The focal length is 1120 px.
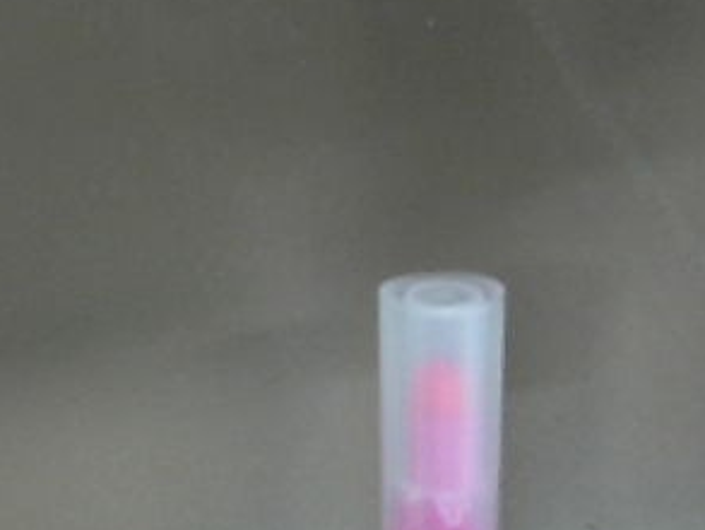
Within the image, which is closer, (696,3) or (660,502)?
(696,3)

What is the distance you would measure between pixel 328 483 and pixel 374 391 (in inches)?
0.73

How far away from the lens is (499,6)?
15.9 centimetres

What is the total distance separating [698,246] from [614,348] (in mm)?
20

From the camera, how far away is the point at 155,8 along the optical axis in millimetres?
164

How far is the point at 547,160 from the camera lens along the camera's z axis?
0.165 meters

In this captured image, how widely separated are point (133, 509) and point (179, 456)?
0.044 ft

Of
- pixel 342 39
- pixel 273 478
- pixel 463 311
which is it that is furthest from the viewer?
pixel 273 478

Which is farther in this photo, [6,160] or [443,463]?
[6,160]

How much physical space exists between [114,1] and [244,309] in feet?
0.167

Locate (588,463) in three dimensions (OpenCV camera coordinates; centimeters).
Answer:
(3.8, 3.2, 18.0)

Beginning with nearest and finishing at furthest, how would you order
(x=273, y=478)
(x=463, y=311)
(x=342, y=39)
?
(x=463, y=311) → (x=342, y=39) → (x=273, y=478)

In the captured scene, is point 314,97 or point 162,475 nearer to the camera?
point 314,97

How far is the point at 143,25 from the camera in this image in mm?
165

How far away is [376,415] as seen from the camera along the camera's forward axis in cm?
18.1

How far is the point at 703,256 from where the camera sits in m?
0.167

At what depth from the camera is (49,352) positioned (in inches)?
7.21

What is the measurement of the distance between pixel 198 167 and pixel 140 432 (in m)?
0.047

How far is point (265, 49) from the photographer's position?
164 mm

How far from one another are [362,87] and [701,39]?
0.160ft

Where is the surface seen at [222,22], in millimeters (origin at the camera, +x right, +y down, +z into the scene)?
(-19, -36, 164)

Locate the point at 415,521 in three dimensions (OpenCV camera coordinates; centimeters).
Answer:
(0.8, 3.4, 14.6)

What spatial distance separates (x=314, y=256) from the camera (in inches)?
6.83
